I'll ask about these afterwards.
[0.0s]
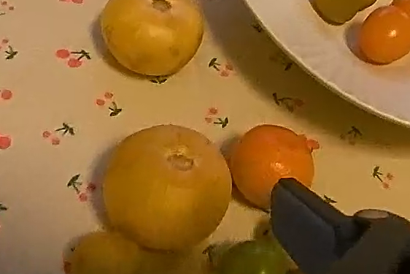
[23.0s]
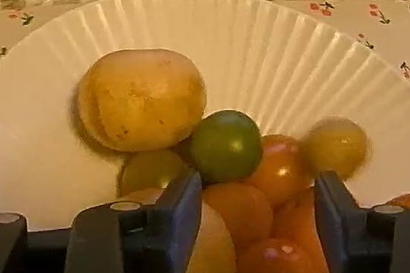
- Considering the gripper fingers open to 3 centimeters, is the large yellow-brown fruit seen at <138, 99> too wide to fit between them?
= yes
